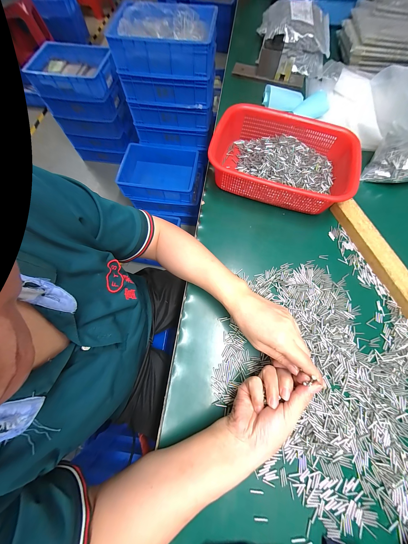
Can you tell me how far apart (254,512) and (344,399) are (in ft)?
0.641

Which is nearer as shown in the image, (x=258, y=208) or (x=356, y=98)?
(x=258, y=208)

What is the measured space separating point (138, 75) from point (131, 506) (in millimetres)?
1253

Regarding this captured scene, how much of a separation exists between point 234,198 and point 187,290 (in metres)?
0.233

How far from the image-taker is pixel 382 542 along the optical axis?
236mm

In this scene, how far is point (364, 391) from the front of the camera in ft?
0.948

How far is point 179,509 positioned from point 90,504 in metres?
0.100

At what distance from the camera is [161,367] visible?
0.485m

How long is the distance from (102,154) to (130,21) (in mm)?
721

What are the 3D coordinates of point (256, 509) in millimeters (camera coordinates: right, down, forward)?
(69, 311, 245)

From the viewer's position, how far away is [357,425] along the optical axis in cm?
27.9

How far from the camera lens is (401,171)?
0.406 metres

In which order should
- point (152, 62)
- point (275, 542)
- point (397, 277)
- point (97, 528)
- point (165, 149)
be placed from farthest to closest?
point (165, 149)
point (152, 62)
point (397, 277)
point (275, 542)
point (97, 528)

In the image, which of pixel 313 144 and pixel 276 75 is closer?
pixel 313 144

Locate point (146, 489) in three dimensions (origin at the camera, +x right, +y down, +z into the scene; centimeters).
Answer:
(-6.5, 24.6, 21.2)

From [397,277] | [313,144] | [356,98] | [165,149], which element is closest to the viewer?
[397,277]

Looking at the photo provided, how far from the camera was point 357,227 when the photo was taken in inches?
14.75

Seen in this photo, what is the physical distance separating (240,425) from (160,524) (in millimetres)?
125

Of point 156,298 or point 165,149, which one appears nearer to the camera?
point 156,298

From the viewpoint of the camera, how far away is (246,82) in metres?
0.577

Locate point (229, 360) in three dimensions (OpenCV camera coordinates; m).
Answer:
(0.042, 0.144, 0.305)

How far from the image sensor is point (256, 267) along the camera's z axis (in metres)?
0.362

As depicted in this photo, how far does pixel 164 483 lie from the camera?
0.702 ft
